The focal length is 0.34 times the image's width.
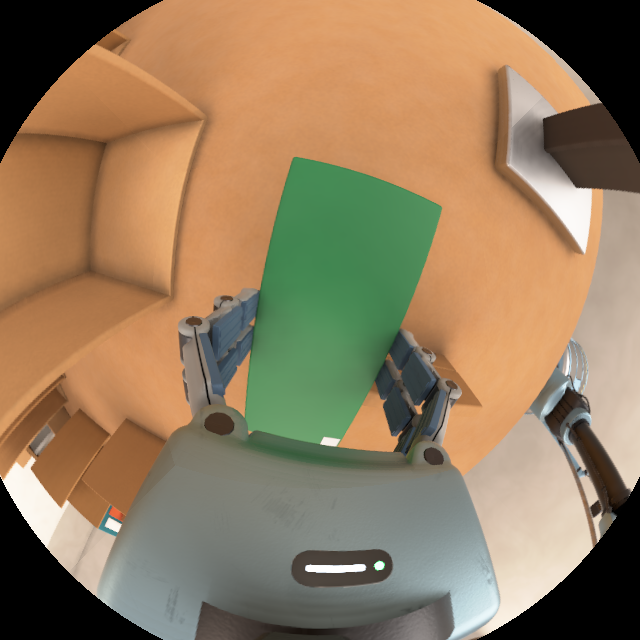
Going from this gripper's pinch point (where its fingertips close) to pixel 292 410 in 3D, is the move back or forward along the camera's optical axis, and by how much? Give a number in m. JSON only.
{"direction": "forward", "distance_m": 0.029}

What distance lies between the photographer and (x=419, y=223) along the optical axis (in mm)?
115

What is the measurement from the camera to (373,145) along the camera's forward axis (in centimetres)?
20.5

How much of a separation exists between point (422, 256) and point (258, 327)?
121 millimetres

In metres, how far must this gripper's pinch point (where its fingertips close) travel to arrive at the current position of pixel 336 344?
0.010

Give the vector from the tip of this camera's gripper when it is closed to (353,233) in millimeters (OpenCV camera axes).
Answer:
(19, -69, -28)

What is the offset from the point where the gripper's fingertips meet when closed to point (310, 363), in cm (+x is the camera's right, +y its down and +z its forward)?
(-0.8, 1.5, 0.8)

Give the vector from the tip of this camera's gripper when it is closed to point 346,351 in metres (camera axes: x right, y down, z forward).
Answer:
(0.018, 0.005, 0.004)

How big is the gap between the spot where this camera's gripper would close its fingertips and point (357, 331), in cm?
2.6

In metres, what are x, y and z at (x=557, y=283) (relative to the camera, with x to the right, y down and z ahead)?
(0.506, -0.078, 0.248)

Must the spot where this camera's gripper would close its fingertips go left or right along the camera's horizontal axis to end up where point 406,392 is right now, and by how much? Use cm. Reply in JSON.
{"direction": "right", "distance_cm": 5.5}

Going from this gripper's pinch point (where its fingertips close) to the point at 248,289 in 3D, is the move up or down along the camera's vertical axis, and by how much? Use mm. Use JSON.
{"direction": "up", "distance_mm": 37}

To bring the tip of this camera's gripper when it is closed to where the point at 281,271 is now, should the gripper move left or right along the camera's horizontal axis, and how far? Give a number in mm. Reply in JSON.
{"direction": "left", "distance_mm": 26}

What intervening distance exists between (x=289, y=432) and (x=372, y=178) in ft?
0.725

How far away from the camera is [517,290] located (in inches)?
10.44

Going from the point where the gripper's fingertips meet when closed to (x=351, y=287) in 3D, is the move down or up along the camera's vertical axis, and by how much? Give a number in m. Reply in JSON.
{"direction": "up", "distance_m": 0.038}

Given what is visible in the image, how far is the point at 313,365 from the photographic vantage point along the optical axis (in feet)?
0.515

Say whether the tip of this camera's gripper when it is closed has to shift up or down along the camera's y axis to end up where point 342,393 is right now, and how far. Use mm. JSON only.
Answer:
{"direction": "down", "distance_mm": 43}

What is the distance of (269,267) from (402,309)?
3.61 inches

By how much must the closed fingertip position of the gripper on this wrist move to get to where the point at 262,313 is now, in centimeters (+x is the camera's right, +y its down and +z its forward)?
(-4.0, -2.2, -0.6)
